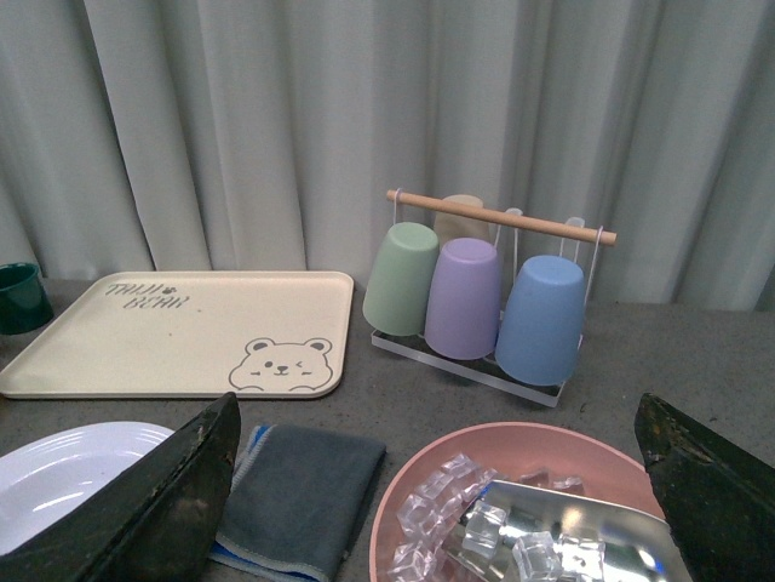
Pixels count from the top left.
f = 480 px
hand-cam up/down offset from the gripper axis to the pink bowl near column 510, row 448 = Down: 20 centimetres
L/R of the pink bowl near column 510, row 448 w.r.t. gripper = Right
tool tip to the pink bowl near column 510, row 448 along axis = 17 centimetres
